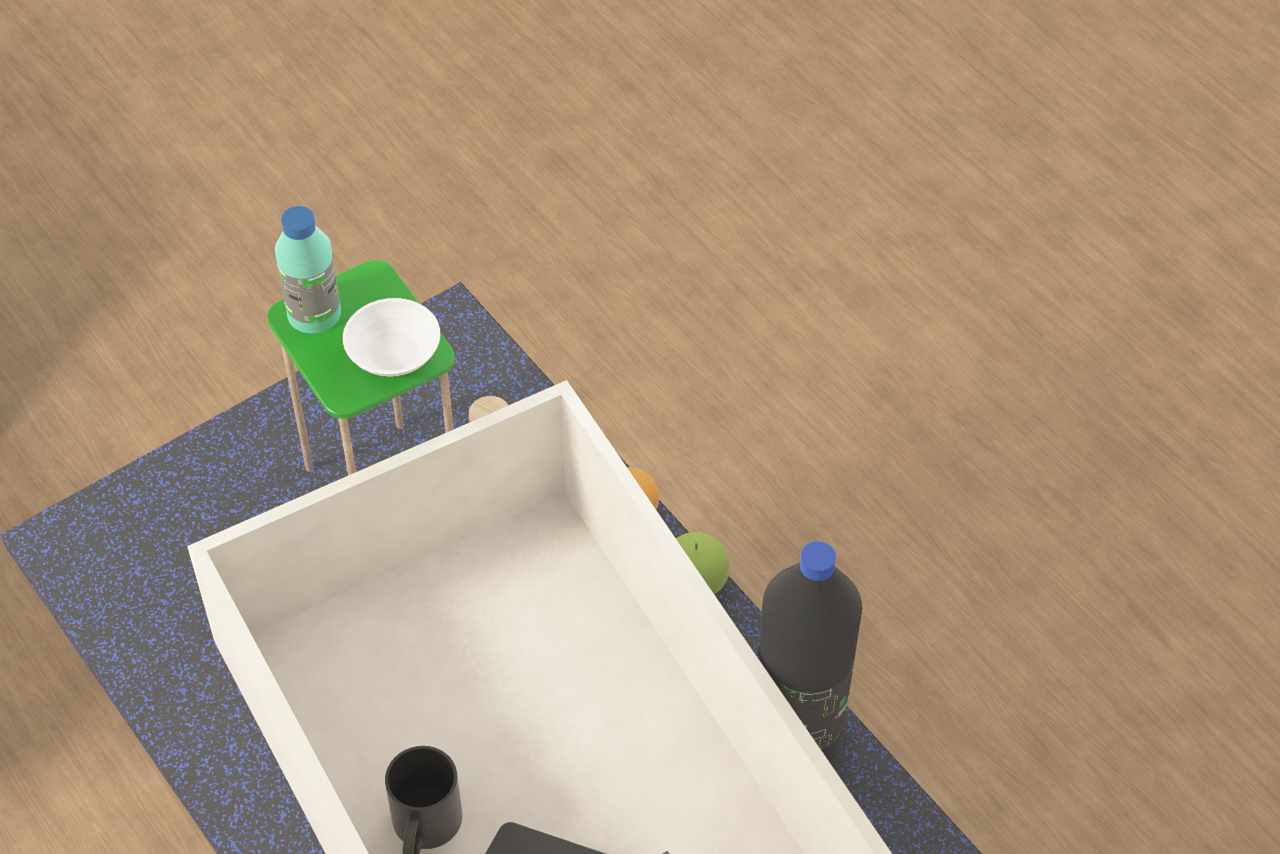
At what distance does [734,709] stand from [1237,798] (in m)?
1.052

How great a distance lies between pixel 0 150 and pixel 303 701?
167.9 centimetres

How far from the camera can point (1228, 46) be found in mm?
3697

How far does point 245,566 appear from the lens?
2136 mm

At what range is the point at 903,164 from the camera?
11.601 feet

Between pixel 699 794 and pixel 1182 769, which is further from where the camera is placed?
pixel 1182 769

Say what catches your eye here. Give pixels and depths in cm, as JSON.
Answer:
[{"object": "bowl", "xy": [391, 336], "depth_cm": 212.6}, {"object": "mug", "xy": [423, 798], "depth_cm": 211.6}]

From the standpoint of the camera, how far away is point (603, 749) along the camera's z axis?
215.2 centimetres

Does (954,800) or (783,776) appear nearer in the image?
(783,776)

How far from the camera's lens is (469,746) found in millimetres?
2153

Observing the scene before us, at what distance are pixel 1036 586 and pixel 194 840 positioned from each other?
3.831 ft

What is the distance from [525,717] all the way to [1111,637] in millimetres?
1128

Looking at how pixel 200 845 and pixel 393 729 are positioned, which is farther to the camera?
pixel 200 845

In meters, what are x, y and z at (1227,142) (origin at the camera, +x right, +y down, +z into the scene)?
(0.932, -0.451, 3.567)

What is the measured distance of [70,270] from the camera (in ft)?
11.149

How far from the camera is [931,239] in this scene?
3.443 m

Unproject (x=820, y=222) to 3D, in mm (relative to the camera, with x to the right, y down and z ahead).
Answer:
(278, -315, 3462)

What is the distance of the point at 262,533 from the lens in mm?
2111
